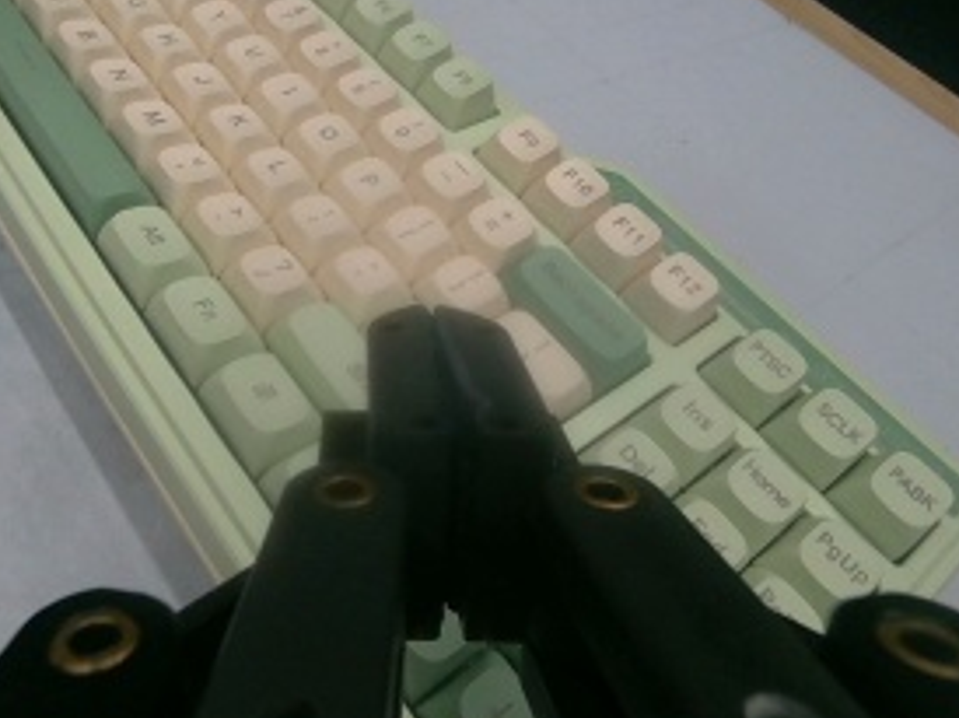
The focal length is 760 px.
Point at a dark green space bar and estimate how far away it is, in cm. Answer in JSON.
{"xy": [99, 183], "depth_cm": 17.5}
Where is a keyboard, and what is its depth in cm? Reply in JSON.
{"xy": [264, 173], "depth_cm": 18.7}
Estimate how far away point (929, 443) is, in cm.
17.9
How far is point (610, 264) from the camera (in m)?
0.188
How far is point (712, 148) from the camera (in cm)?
29.6
